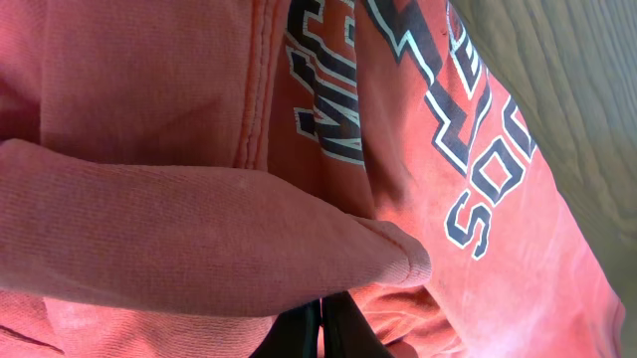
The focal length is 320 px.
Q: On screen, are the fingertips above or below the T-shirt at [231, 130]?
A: The fingertips appear below the T-shirt at [231, 130] in the picture.
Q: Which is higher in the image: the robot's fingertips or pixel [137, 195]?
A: In the image, pixel [137, 195] appears higher than the robot's fingertips.
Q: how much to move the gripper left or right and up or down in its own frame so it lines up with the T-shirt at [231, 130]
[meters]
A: You'd move 0.024 m to the left and 0.045 m up.
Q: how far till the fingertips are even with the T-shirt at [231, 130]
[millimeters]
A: 17 mm ahead.
